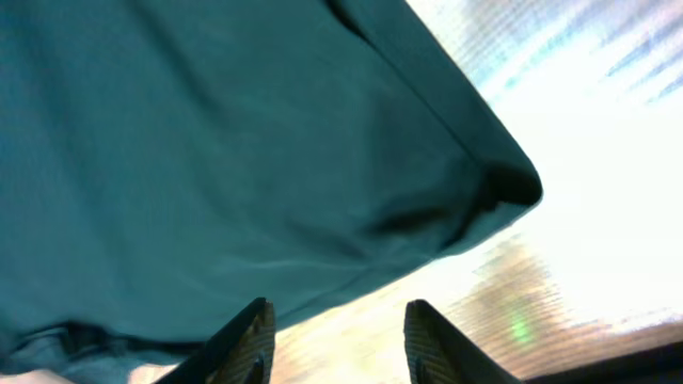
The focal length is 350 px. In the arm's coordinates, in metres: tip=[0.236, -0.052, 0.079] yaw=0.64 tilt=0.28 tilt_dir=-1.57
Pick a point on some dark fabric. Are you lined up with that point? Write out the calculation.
Dark fabric: pixel (259, 149)
Where the gripper would land: (372, 151)
Gap right in the image ~ -0.058 m
Gap up in the image ~ -0.006 m
Image right, in the arm's axes = (cos(yaw), sin(yaw)) = (cos(0.64), sin(0.64)) = (0.802, 0.597)
Image up, in the arm's axes = (-sin(yaw), cos(yaw)) = (-0.597, 0.802)
Move = gap right * image right + gap up * image up = -0.058 * (0.802, 0.597) + (-0.006) * (-0.597, 0.802) = (-0.043, -0.039) m
Goal = tip + move = (0.236, -0.052) + (-0.043, -0.039) = (0.193, -0.091) m
Distance to move = sqrt((-0.043)**2 + (-0.039)**2) = 0.058 m
Lined up (within 0.02 m)? 0.058 >= 0.02, so no
